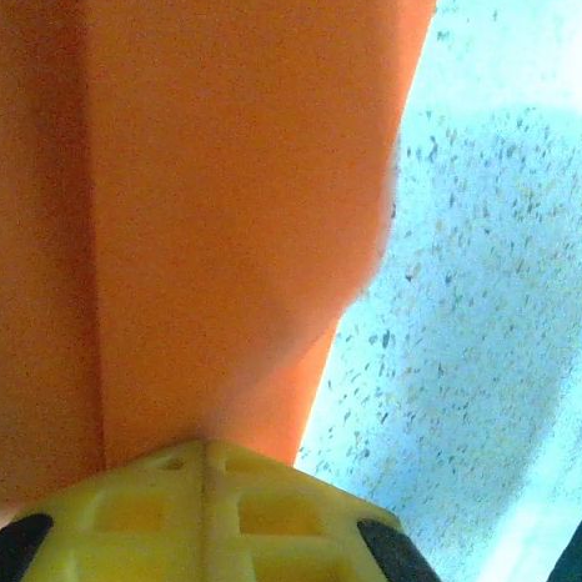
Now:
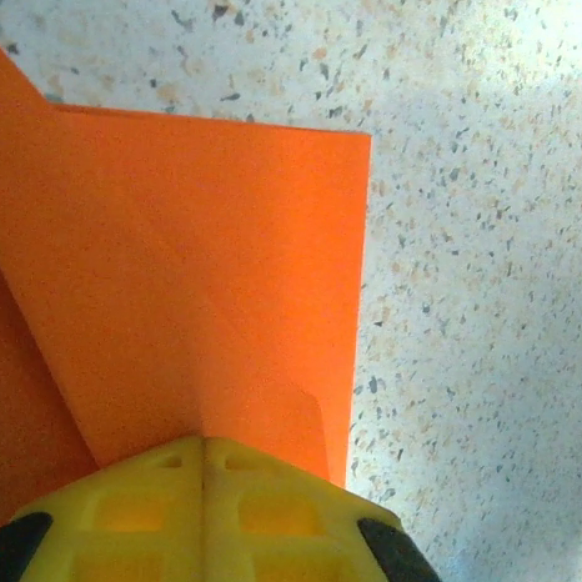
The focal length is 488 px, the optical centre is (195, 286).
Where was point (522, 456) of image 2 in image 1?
[471, 453]
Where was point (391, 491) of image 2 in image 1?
[367, 452]
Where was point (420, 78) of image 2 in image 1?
[518, 34]
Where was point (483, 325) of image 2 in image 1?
[485, 313]
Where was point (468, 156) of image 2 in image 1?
[527, 137]
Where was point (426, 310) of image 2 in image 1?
[448, 280]
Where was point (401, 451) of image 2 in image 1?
[386, 415]
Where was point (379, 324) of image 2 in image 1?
[409, 278]
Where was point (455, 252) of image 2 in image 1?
[487, 231]
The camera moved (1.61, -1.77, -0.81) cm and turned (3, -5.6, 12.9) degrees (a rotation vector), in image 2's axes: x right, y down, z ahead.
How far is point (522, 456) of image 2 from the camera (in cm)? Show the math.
Match in image 1: (471, 453)
Lens distortion: small
Corrected for the turn = (471, 453) rotated by (-3, 5.6, -12.9) degrees = (580, 417)
Parallax in x = 580 - 522 = 58 px
Pixels from centre = 580 - 195 = 385 px
Depth = (focal length * move right - pixels from centre * move ahead) / parallax = (488 * 1.61 - 385 * (-0.81)) / 58 = (785.68 - (-311.85)) / 58 = 1097.53 / 58 = 18.9 cm
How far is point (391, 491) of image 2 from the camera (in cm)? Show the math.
Match in image 1: (367, 452)
Lens distortion: small
Corrected for the turn = (367, 452) rotated by (-3, 5.6, -12.9) degrees = (464, 438)
Parallax in x = 464 - 391 = 73 px
Pixels from centre = 464 - 195 = 269 px
Depth = (focal length * move right - pixels from centre * move ahead) / parallax = (488 * 1.61 - 269 * (-0.81)) / 73 = (785.68 - (-217.89)) / 73 = 1003.57 / 73 = 13.7 cm
